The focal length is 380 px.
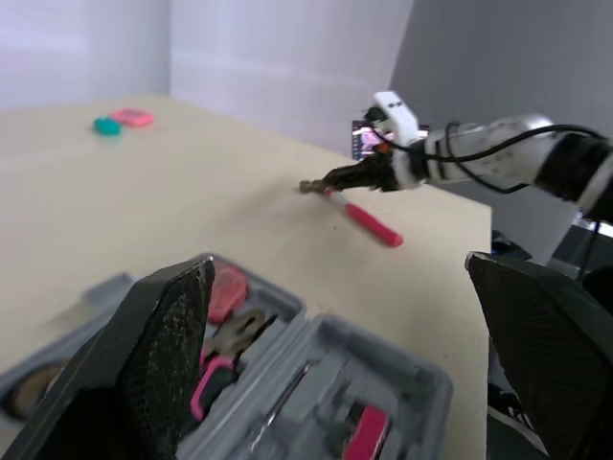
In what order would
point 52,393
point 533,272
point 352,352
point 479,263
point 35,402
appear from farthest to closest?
point 352,352, point 35,402, point 479,263, point 533,272, point 52,393

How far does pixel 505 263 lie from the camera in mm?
88

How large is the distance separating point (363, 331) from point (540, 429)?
23.1cm

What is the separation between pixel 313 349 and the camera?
0.278m

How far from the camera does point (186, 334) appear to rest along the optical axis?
8.0 centimetres

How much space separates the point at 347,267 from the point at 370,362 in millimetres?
130

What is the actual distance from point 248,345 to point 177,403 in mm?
196

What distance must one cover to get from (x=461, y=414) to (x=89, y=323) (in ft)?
0.869

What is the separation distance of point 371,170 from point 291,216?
0.116m

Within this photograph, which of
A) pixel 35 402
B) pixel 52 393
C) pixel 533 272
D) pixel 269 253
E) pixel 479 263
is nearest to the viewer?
pixel 52 393

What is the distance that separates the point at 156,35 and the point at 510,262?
979 mm

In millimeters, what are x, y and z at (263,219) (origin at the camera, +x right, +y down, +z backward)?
(-55, -13, -450)

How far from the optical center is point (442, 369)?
280mm

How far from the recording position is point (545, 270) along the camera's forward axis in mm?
78

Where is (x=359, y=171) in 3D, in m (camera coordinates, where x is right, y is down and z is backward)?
(0.065, -0.077, -0.488)

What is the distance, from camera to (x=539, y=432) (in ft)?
0.238

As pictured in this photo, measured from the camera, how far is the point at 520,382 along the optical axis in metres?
0.079

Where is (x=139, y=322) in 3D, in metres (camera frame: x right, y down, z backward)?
(-0.029, 0.016, -0.064)

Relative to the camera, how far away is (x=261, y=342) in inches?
10.50

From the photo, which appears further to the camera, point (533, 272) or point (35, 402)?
point (35, 402)

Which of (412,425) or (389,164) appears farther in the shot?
(389,164)

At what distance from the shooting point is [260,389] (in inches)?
9.18

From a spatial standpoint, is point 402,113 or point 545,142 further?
point 402,113
